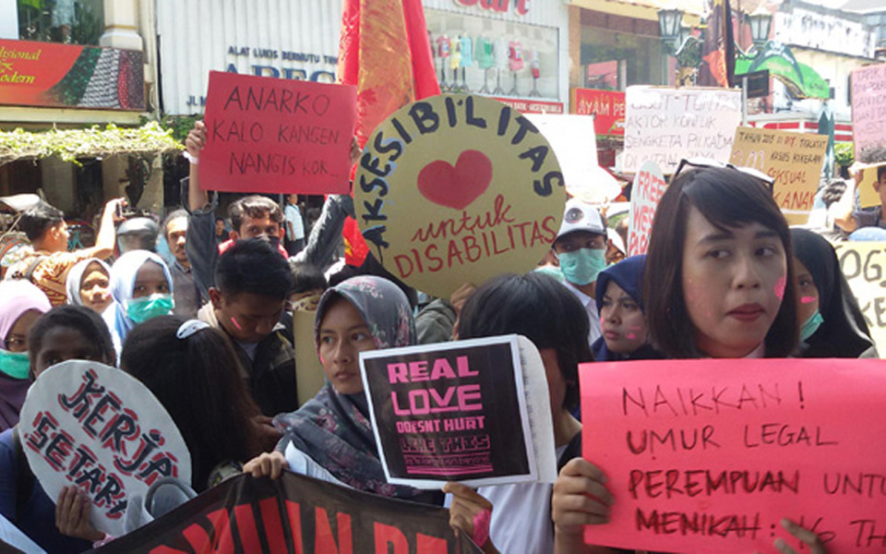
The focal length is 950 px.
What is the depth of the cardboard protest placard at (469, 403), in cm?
173.2
